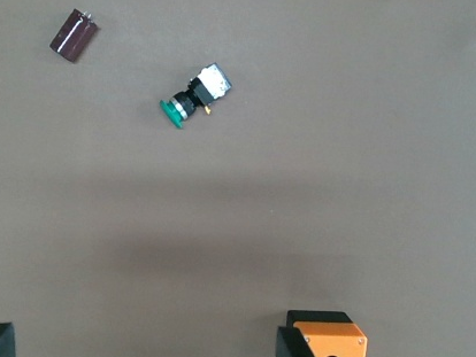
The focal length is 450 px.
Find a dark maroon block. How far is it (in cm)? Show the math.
Location: (77, 31)
Opposite edges: (61, 55), (88, 14)
Apparent size = sqrt((88 - 61)**2 + (55 - 14)**2) = 49 px
Real size ~ 5.4 cm
Depth = focal length * real size / apparent size = 450 * 5.4 / 49 = 49.6 cm
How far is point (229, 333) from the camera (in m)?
0.565
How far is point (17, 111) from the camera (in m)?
0.523
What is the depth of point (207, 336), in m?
0.566
